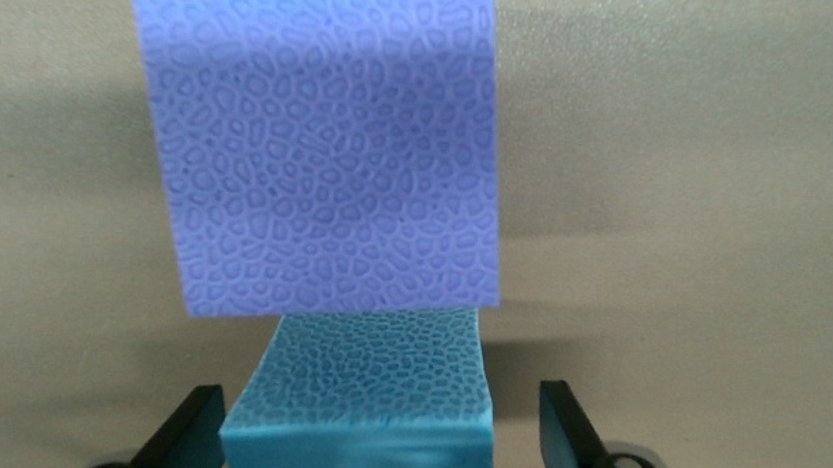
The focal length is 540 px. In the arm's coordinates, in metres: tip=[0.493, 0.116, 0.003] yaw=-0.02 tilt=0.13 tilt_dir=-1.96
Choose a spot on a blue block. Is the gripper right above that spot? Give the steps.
Blue block: at (361, 427)
Where the gripper would land: (384, 400)
Gap right in the picture ≈ 0.000 m
Gap up in the picture ≈ 0.025 m, after correcting for the viewing angle (in raw pixels, the point is below the landing spot)
Picture right, in the arm's axes = (cos(yaw), sin(yaw)) = (cos(-0.02), sin(-0.02)) = (1.000, -0.020)
Picture up, in the arm's axes = (-sin(yaw), cos(yaw)) = (0.020, 1.000)
Move = gap right × picture right + gap up × picture up = 0.000 × (1.000, -0.020) + 0.025 × (0.020, 1.000) = (0.001, 0.025) m
Goal = tip + move = (0.493, 0.116) + (0.001, 0.025) = (0.494, 0.141) m
Distance to move = √(0.001² + 0.025²) = 0.025 m
Lined up (within 0.02 m)? 0.025 ≥ 0.02, so no
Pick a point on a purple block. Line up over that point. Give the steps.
Purple block: at (320, 147)
Where the gripper would land: (384, 400)
Gap right in the picture ≈ -0.005 m
Gap up in the picture ≈ 0.084 m
Picture right, in the arm's axes = (cos(yaw), sin(yaw)) = (cos(-0.02), sin(-0.02)) = (1.000, -0.020)
Picture up, in the arm's axes = (-sin(yaw), cos(yaw)) = (0.020, 1.000)
Move = gap right × picture right + gap up × picture up = -0.005 × (1.000, -0.020) + 0.084 × (0.020, 1.000) = (-0.003, 0.084) m
Goal = tip + move = (0.493, 0.116) + (-0.003, 0.084) = (0.490, 0.200) m
Distance to move = √((-0.003)² + 0.084²) = 0.084 m
Lined up to begin with (within 0.02 m)? 0.084 ≥ 0.02, so no
